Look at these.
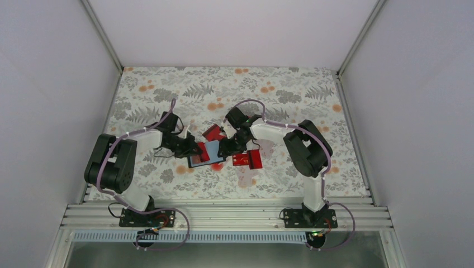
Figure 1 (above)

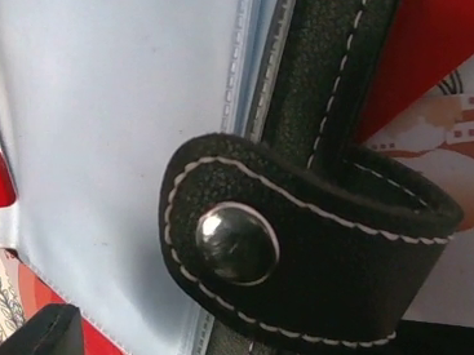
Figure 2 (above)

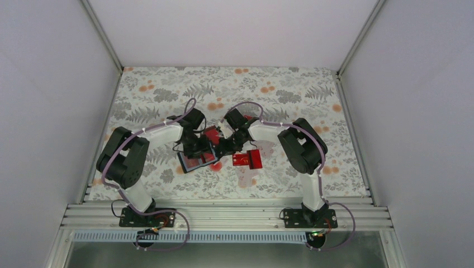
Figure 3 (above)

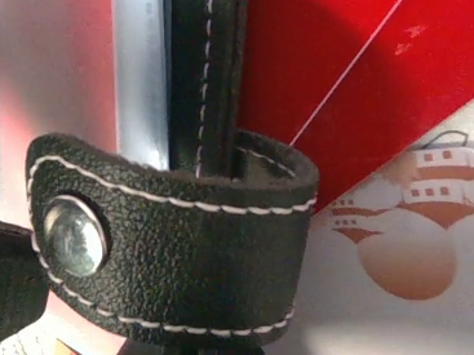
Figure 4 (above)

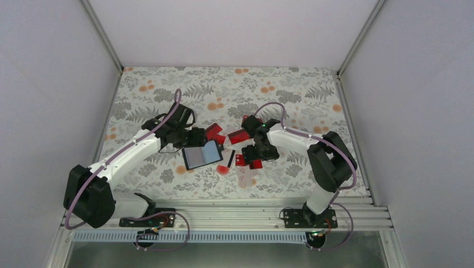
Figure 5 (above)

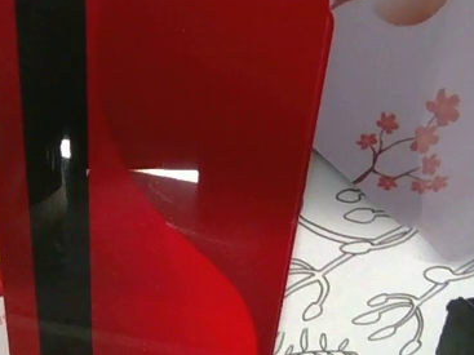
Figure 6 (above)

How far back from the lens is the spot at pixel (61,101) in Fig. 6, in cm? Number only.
8.9
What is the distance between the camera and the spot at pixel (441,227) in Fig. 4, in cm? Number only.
7.2
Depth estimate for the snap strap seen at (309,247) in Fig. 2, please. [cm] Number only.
6.1
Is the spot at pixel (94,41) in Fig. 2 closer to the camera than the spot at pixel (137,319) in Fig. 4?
No.
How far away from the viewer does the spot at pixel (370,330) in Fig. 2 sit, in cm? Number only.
6.6
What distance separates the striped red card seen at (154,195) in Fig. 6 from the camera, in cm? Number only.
9.9
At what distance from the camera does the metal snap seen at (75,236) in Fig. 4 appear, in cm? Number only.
6.2
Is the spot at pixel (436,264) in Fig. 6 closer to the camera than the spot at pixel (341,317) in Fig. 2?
No.
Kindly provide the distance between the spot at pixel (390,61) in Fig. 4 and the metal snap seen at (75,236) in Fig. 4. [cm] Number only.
4.2
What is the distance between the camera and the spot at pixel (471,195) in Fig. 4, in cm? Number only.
6.9
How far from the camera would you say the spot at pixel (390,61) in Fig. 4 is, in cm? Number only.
6.7
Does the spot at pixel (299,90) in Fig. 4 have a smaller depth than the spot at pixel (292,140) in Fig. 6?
Yes.
